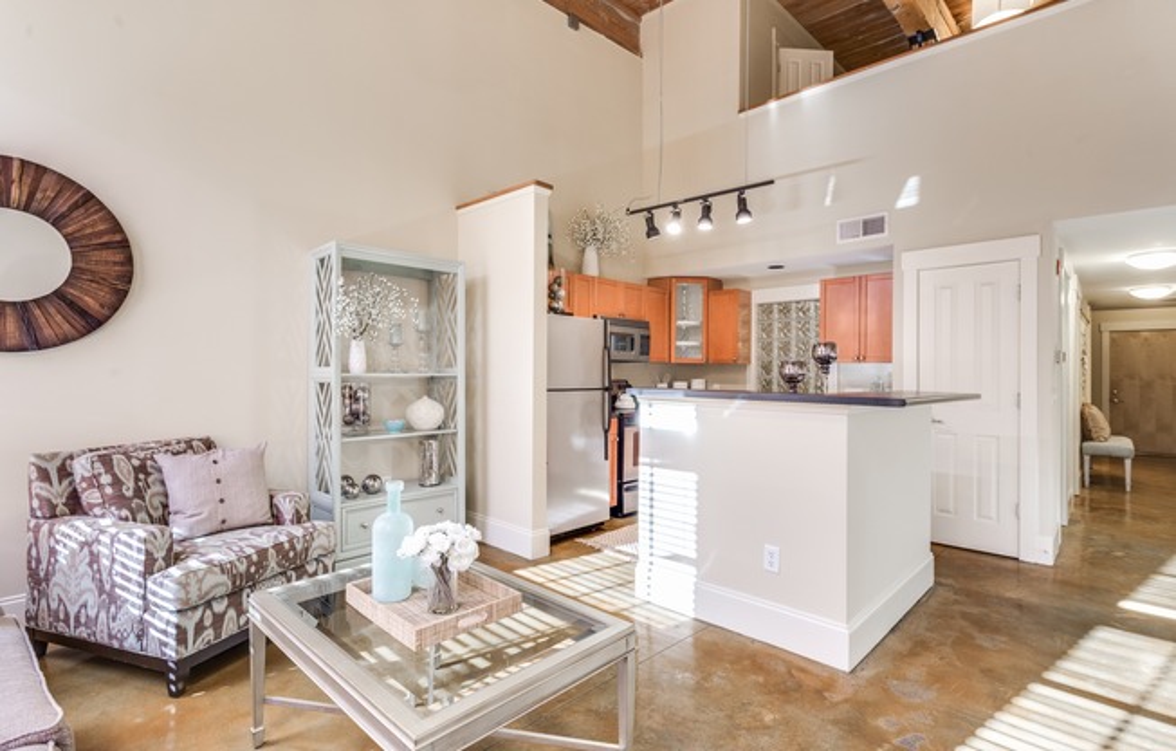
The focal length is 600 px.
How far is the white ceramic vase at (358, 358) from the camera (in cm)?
374.6
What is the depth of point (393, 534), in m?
1.944
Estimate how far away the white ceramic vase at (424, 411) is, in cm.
408.6
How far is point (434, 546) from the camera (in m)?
1.817
